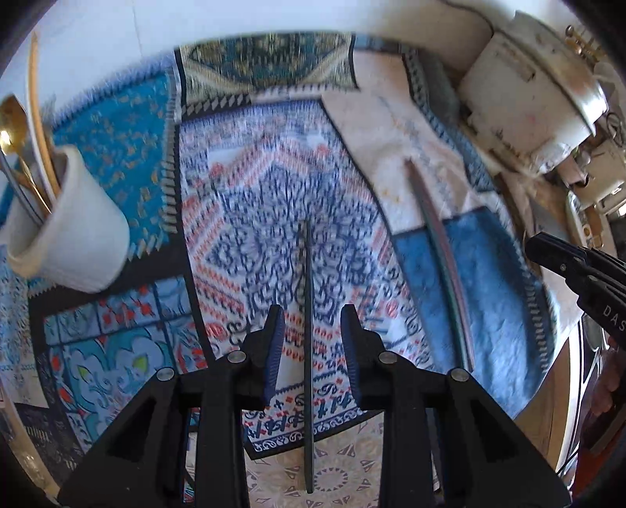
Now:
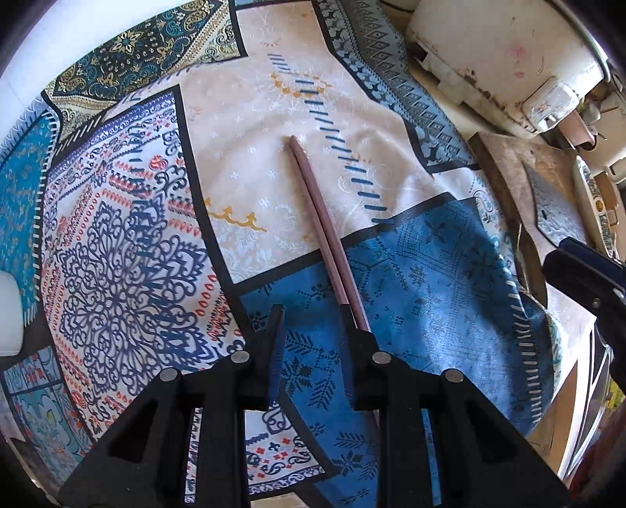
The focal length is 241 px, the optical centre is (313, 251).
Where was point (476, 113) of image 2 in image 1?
[499, 158]
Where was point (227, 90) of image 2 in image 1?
[360, 114]
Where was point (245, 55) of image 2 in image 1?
[358, 88]
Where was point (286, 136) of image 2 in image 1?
[405, 157]
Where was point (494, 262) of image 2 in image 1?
[510, 247]
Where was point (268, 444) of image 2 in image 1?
[406, 345]
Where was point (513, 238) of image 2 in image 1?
[520, 238]
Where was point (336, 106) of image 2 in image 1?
[426, 143]
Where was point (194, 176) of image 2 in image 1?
[358, 165]
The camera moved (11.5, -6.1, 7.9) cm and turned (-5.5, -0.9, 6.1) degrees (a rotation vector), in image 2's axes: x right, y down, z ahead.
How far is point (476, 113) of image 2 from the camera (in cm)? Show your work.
In image 1: (499, 158)
Lens distortion: too large to triangulate
Depth by eye ≈ 20.4 cm
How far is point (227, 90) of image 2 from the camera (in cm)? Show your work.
In image 1: (360, 114)
Lens distortion: too large to triangulate
Depth by eye ≈ 16.0 cm
